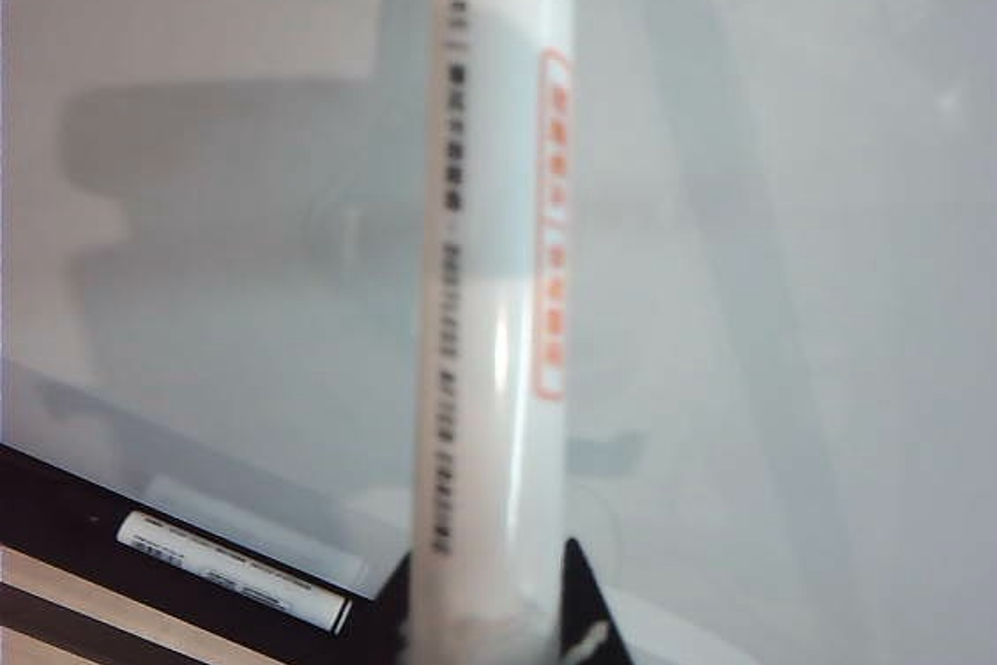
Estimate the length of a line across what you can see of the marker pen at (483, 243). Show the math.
True size ≈ 1.4 cm
Opposite edges: (425, 241), (567, 246)
Size in the image = √((567 - 425)² + (246 - 241)²) = 142 px
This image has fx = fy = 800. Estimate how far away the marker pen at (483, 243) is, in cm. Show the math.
Distance = focal length · true size / size in the image = 800 · 1.4 / 142 = 7.9 cm
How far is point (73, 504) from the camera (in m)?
0.357
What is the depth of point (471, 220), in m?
0.078
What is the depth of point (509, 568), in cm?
7.7
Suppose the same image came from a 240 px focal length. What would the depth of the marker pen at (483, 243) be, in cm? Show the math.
Distance = focal length · true size / size in the image = 240 · 1.4 / 142 = 2.4 cm
